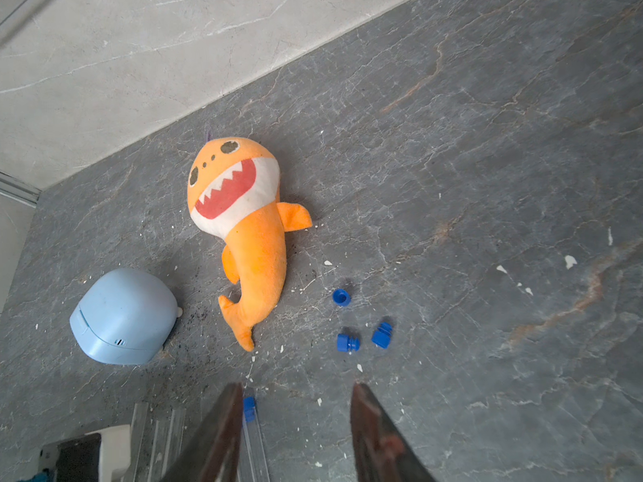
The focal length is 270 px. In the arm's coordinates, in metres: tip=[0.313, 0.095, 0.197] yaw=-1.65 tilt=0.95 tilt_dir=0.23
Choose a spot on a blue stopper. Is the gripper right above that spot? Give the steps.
Blue stopper: at (341, 297)
Spot straight below the gripper: (378, 380)
Error right in the image ≈ -0.027 m
Error up in the image ≈ 0.071 m
Image right, in the arm's axes = (cos(yaw), sin(yaw)) = (cos(-1.65), sin(-1.65)) = (-0.079, -0.997)
Image up, in the arm's axes = (-sin(yaw), cos(yaw)) = (0.997, -0.079)
Move = error right × image right + error up × image up = -0.027 × (-0.079, -0.997) + 0.071 × (0.997, -0.079) = (0.073, 0.021) m
New position = tip + move = (0.313, 0.095) + (0.073, 0.021) = (0.386, 0.116) m
Length of the move = √(0.073² + 0.021²) = 0.076 m
Lined up (within 0.02 m)? 0.076 ≥ 0.02, so no
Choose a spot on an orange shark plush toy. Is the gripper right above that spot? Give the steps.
Orange shark plush toy: at (236, 210)
Spot straight below the gripper: (378, 380)
Error right in the image ≈ -0.117 m
Error up in the image ≈ 0.150 m
Image right, in the arm's axes = (cos(yaw), sin(yaw)) = (cos(-1.65), sin(-1.65)) = (-0.079, -0.997)
Image up, in the arm's axes = (-sin(yaw), cos(yaw)) = (0.997, -0.079)
Move = error right × image right + error up × image up = -0.117 × (-0.079, -0.997) + 0.150 × (0.997, -0.079) = (0.159, 0.105) m
New position = tip + move = (0.313, 0.095) + (0.159, 0.105) = (0.472, 0.200) m
Length of the move = √(0.159² + 0.105²) = 0.191 m
Lined up (within 0.02 m)? 0.191 ≥ 0.02, so no
